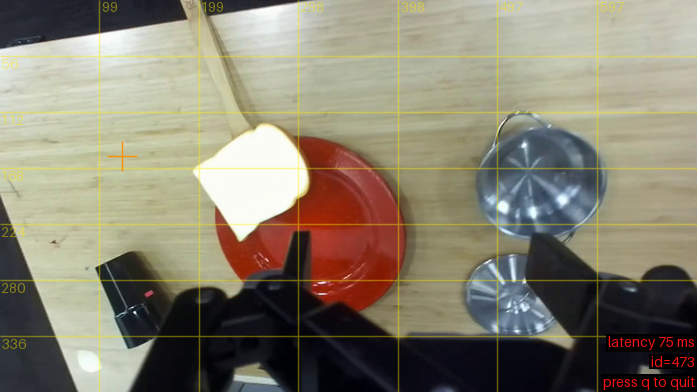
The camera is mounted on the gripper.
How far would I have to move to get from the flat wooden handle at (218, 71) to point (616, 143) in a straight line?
~17.8 inches
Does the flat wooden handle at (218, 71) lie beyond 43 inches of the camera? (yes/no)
no
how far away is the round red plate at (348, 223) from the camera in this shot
~20.4 inches
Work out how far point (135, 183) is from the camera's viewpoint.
~22.9 inches
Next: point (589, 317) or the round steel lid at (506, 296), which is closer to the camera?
point (589, 317)
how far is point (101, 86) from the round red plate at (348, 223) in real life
~14.8 inches
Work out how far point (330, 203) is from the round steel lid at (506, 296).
~9.5 inches
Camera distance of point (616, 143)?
~16.4 inches
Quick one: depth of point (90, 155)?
~22.9 inches
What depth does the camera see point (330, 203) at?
~20.2 inches
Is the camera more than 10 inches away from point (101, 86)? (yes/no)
yes
